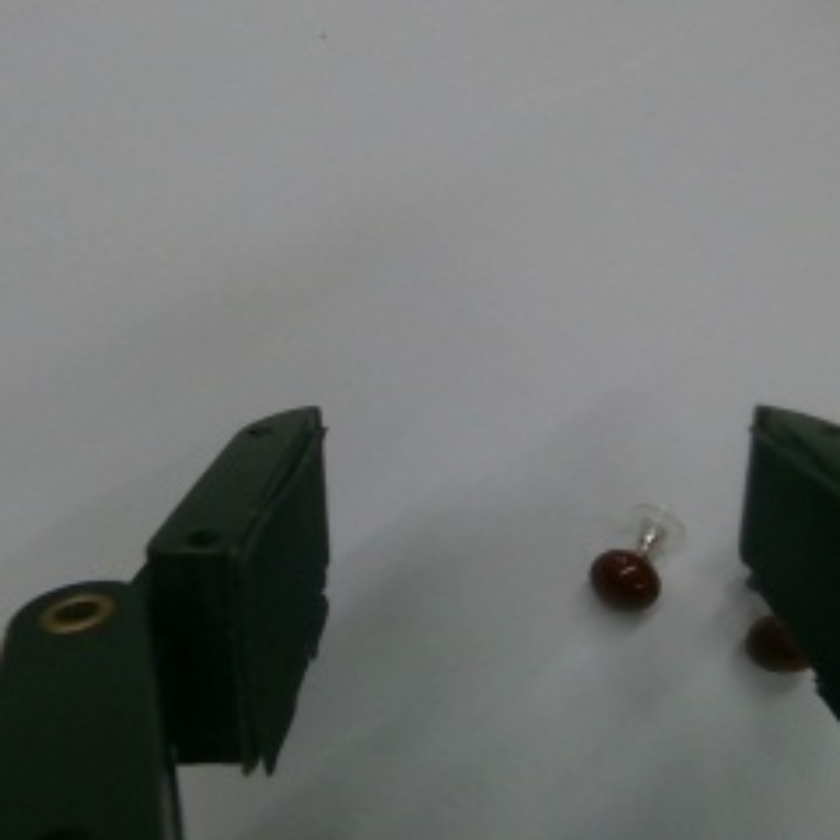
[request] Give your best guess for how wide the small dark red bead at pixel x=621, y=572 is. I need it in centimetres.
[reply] I'd say 1.1 centimetres.
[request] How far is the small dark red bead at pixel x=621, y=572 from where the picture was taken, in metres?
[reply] The small dark red bead at pixel x=621, y=572 sits about 0.129 metres away.
